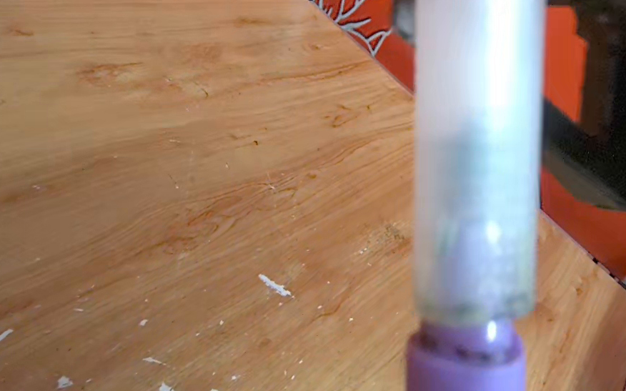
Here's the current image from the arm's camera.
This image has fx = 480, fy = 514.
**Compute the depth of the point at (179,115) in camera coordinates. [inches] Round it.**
20 inches.

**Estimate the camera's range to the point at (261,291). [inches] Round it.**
16 inches.

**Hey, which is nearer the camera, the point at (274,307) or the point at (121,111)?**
The point at (274,307).

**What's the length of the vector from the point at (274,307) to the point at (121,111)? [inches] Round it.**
9 inches.

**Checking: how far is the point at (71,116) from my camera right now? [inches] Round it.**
18 inches.

